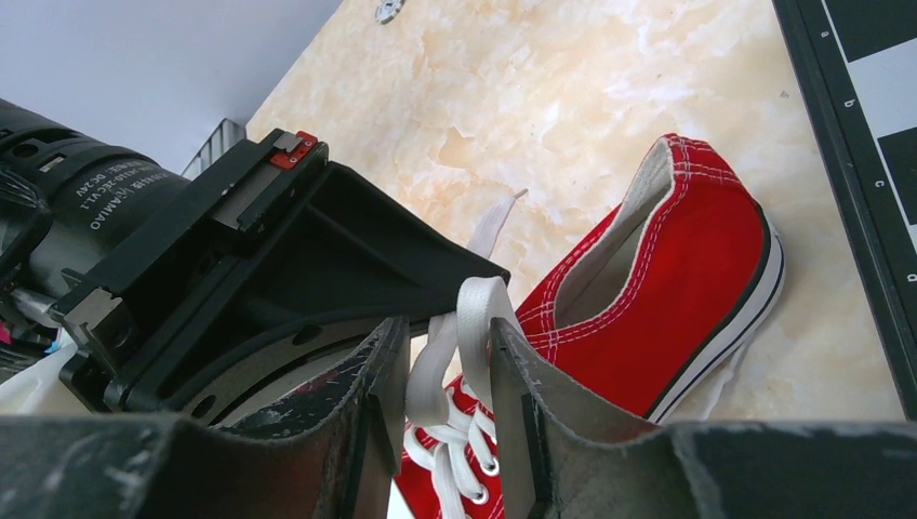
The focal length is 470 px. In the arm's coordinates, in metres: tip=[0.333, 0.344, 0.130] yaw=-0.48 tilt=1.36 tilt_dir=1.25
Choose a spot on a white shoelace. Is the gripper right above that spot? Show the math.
White shoelace: at (460, 329)
Going straight down, the gripper lands at: (450, 328)
Offset right in the picture ≈ 0.004 m
Offset up in the picture ≈ -0.001 m
Picture right, in the arm's axes = (cos(yaw), sin(yaw)) = (cos(-0.48), sin(-0.48)) = (0.887, -0.462)
Picture up, in the arm's axes = (-sin(yaw), cos(yaw)) = (0.462, 0.887)
Move = offset right × picture right + offset up × picture up = 0.004 × (0.887, -0.462) + (-0.001) × (0.462, 0.887) = (0.003, -0.003) m
Target = tip + move = (0.333, 0.344) + (0.003, -0.003) = (0.336, 0.341) m
Length of the move = √(0.003² + (-0.003)²) = 0.004 m
Lined up (within 0.02 m)? 0.004 < 0.02, so yes
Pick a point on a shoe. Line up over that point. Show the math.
Shoe: at (654, 300)
Going straight down, the gripper lands at: (450, 328)
Offset right in the picture ≈ 0.051 m
Offset up in the picture ≈ 0.014 m
Picture right, in the arm's axes = (cos(yaw), sin(yaw)) = (cos(-0.48), sin(-0.48)) = (0.887, -0.462)
Picture up, in the arm's axes = (-sin(yaw), cos(yaw)) = (0.462, 0.887)
Move = offset right × picture right + offset up × picture up = 0.051 × (0.887, -0.462) + 0.014 × (0.462, 0.887) = (0.052, -0.011) m
Target = tip + move = (0.333, 0.344) + (0.052, -0.011) = (0.385, 0.333) m
Length of the move = √(0.052² + (-0.011)²) = 0.053 m
Already lined up (within 0.02 m)? 0.053 ≥ 0.02, so no
